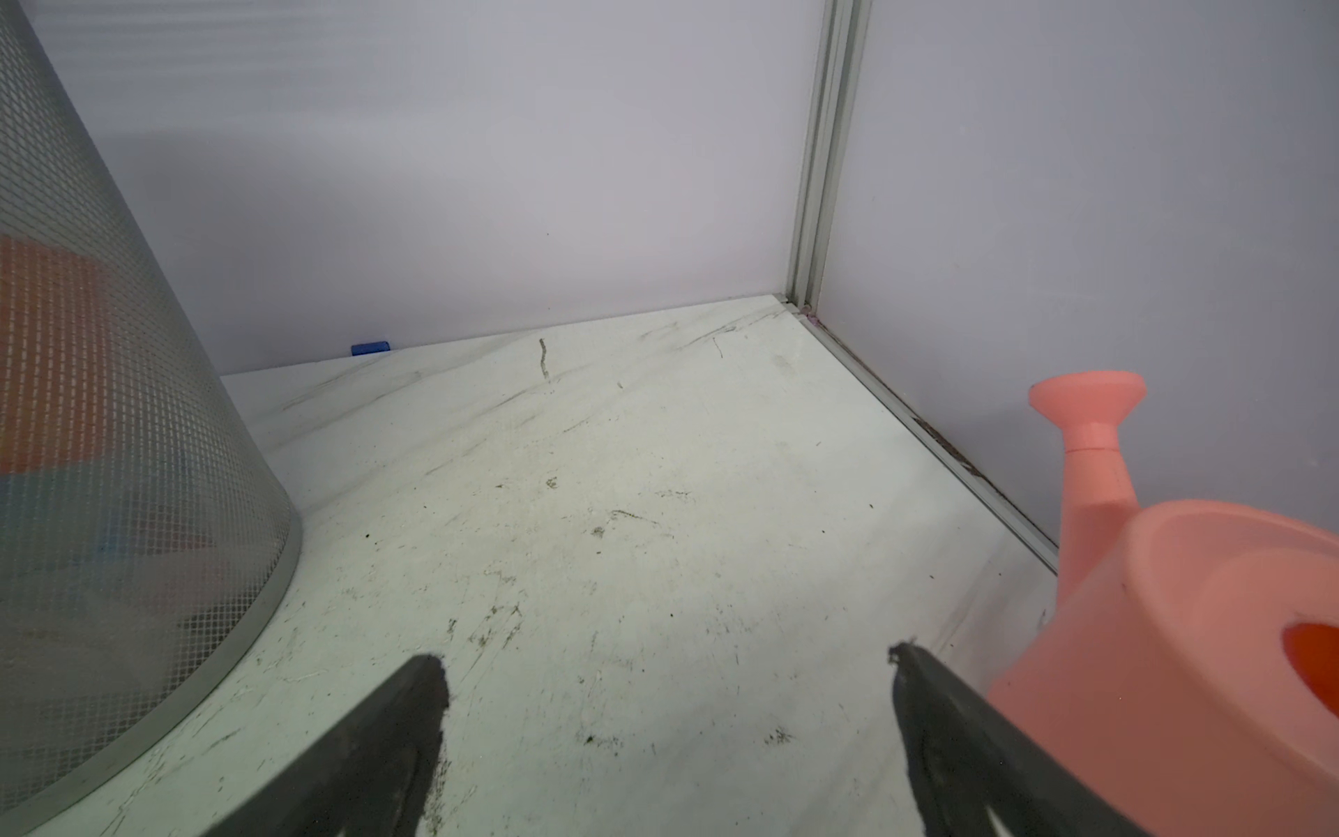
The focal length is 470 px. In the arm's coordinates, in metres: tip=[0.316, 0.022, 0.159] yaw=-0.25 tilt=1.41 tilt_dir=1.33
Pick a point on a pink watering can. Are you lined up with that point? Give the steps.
Pink watering can: at (1174, 687)
Where the gripper would land if lowered vertically: below the picture
Error right in the picture ≈ 0.144 m
Error up in the picture ≈ 0.015 m
Picture right, in the arm's axes = (cos(yaw), sin(yaw)) = (cos(-0.25), sin(-0.25)) = (0.969, -0.247)
Picture up, in the arm's axes = (-sin(yaw), cos(yaw)) = (0.247, 0.969)
Move = error right × picture right + error up × picture up = 0.144 × (0.969, -0.247) + 0.015 × (0.247, 0.969) = (0.143, -0.021) m
Target = tip + move = (0.316, 0.022) + (0.143, -0.021) = (0.459, 0.001) m
Distance to move = √(0.143² + (-0.021)²) = 0.145 m
Lined up (within 0.02 m)? 0.145 ≥ 0.02, so no
